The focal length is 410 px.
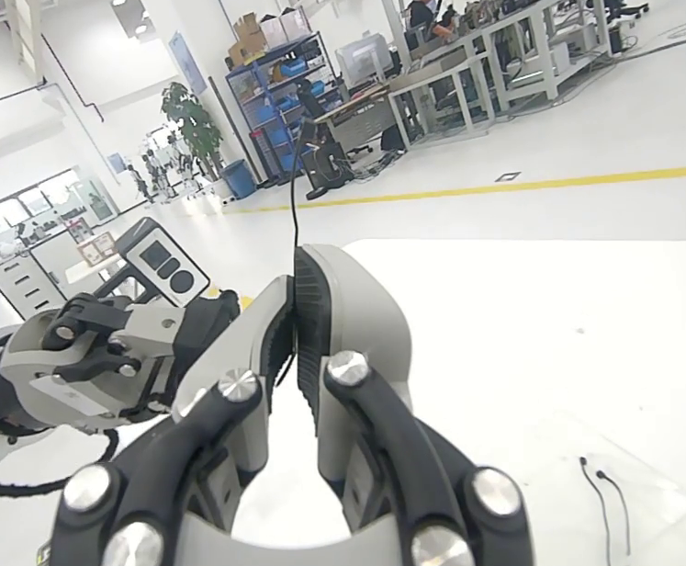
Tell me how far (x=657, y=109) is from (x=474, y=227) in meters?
1.453

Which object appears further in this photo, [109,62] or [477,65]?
[109,62]

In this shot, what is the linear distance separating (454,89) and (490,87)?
33.1 cm

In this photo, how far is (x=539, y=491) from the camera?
1.064 feet

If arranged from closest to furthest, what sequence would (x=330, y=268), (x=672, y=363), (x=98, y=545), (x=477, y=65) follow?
(x=98, y=545), (x=330, y=268), (x=672, y=363), (x=477, y=65)

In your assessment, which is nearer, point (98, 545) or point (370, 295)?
point (98, 545)

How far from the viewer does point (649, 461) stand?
319 millimetres

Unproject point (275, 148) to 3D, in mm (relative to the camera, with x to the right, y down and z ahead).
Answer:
(-860, -1675, 4955)

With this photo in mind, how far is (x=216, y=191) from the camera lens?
5.608 metres

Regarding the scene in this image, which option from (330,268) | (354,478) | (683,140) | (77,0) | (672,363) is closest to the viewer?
(354,478)

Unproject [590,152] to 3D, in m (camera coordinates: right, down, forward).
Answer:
(1.450, -0.787, 2.610)

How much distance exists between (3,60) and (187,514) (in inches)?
330.36

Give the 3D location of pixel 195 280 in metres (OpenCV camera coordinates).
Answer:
(-0.114, -0.002, 0.301)

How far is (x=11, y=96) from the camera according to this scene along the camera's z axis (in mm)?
5641

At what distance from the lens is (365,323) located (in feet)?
0.323

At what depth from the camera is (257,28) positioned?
4409 mm

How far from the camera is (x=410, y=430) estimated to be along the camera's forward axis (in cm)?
7.7

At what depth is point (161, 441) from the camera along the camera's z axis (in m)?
0.072

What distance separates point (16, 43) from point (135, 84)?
188.3 centimetres

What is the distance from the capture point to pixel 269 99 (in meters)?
4.657

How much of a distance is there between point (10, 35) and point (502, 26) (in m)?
7.103

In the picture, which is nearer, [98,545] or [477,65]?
[98,545]

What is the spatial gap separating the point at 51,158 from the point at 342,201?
5.267m
